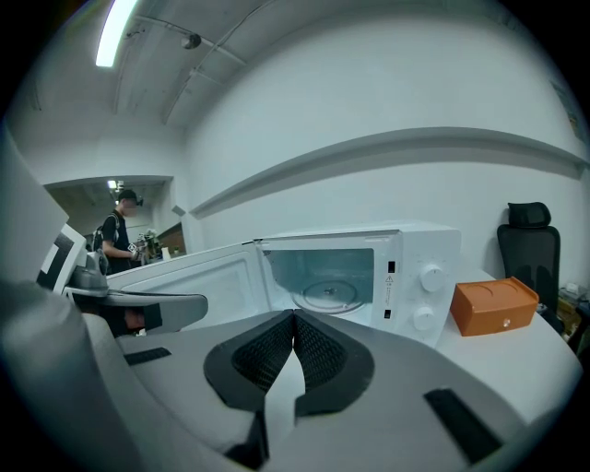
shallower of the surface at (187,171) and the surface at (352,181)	The surface at (352,181)
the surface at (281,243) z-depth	341 mm
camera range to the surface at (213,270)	284 mm
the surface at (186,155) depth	1787 mm
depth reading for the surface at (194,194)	1754 mm
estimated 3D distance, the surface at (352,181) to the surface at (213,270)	945 mm
